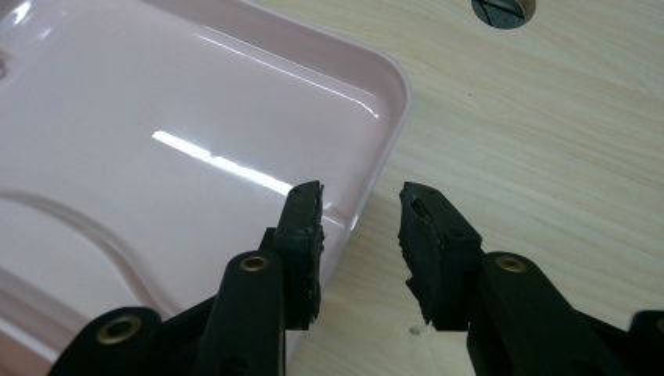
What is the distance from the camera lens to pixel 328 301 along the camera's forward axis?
0.223m

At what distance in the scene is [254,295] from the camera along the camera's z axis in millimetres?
64

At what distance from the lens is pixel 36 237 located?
23.9cm

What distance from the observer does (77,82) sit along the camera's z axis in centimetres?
26.5

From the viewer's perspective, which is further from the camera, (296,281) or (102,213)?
(102,213)

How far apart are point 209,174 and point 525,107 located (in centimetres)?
23.5

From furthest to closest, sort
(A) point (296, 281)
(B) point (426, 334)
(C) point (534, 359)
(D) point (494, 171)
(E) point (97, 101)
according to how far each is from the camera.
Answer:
(E) point (97, 101) → (D) point (494, 171) → (B) point (426, 334) → (A) point (296, 281) → (C) point (534, 359)

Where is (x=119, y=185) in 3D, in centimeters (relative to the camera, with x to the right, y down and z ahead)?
(-15.5, -0.1, 24.8)

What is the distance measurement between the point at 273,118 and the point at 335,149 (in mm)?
52

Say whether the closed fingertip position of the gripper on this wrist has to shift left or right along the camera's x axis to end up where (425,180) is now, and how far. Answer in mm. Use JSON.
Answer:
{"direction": "right", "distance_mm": 57}

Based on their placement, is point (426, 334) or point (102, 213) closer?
point (426, 334)

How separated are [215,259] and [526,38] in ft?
0.933

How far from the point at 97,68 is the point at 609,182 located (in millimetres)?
388

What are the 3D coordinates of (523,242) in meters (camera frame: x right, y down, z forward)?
(0.128, 0.036, 0.225)

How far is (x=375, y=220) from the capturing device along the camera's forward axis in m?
0.233

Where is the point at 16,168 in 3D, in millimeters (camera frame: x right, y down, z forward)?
(-232, -14, 249)

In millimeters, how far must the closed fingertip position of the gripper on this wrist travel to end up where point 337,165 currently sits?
132

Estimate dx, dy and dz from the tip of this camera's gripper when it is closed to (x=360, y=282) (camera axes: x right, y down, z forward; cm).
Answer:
(1.1, 5.6, 11.2)

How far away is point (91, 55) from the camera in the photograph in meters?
0.270

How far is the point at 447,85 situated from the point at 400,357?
19.2cm

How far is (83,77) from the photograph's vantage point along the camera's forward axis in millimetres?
266

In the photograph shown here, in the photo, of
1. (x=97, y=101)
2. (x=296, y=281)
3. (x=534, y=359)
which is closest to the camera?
(x=534, y=359)

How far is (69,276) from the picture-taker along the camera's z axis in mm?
234

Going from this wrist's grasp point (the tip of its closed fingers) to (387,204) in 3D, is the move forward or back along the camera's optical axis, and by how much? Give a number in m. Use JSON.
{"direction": "forward", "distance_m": 0.123}

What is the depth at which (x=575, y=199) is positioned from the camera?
9.04 inches

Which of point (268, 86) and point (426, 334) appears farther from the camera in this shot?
point (268, 86)

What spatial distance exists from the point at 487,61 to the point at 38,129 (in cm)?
34.4
